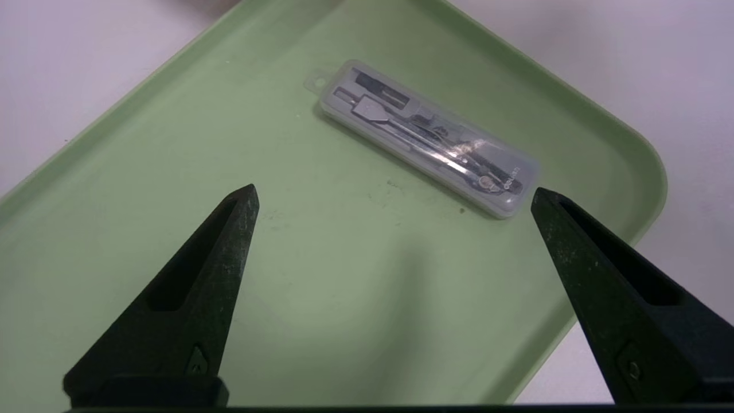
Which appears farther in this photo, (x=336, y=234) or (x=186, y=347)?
(x=336, y=234)

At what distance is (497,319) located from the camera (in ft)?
0.61

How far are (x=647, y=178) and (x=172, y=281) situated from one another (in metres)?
0.23

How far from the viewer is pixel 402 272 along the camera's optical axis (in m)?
0.20

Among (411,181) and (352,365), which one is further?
(411,181)

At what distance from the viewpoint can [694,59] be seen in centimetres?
22.4

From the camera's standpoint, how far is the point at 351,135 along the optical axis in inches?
8.65

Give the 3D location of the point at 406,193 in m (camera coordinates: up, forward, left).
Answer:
(0.009, 0.208, -0.023)

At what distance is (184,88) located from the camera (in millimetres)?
235

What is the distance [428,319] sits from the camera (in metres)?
0.19

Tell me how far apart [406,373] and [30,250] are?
222 millimetres

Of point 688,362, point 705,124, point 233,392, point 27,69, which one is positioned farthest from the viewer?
point 27,69

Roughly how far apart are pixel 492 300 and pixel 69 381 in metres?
0.17

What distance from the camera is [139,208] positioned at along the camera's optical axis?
0.21 m

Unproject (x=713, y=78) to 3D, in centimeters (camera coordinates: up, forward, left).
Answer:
(7.8, 22.0, -20.8)

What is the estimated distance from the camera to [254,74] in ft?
0.77

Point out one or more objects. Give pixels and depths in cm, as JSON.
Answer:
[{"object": "long flat grey packet", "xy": [427, 138], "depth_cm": 20.4}, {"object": "green tray", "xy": [171, 171], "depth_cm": 21.9}]

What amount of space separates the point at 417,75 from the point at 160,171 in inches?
6.55
